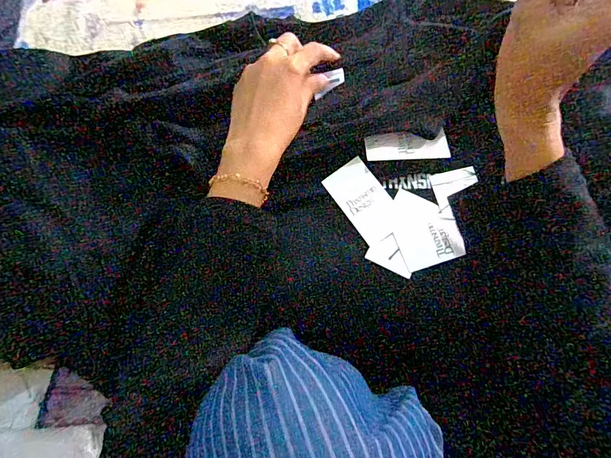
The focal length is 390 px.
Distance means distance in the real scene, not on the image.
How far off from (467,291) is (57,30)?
0.552m

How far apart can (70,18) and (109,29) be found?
52 mm

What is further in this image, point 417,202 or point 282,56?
point 417,202

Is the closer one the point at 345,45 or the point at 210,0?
the point at 345,45

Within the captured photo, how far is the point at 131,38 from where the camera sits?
469 millimetres

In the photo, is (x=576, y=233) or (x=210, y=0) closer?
(x=576, y=233)

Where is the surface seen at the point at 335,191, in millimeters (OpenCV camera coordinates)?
(29, -36, 378)

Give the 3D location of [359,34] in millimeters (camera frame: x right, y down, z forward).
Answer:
(60, -214, 427)

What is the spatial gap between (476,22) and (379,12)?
103 millimetres

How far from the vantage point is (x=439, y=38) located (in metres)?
0.400

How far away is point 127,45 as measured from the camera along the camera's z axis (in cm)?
46.7

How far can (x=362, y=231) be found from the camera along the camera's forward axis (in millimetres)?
372

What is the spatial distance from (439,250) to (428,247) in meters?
0.011

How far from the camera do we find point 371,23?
1.397ft

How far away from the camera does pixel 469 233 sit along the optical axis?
1.185 ft

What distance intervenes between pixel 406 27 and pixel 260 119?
205mm

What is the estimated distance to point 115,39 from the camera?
468 millimetres

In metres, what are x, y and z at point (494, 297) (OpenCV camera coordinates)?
(0.173, 0.063, 0.357)

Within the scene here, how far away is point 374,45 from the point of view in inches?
16.46

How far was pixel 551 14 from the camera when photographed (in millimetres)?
250

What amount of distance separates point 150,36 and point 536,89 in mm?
424

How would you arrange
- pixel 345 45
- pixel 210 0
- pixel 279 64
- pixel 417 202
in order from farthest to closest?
pixel 210 0
pixel 345 45
pixel 417 202
pixel 279 64

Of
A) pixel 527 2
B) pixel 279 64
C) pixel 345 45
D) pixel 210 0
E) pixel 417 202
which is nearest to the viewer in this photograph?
pixel 527 2
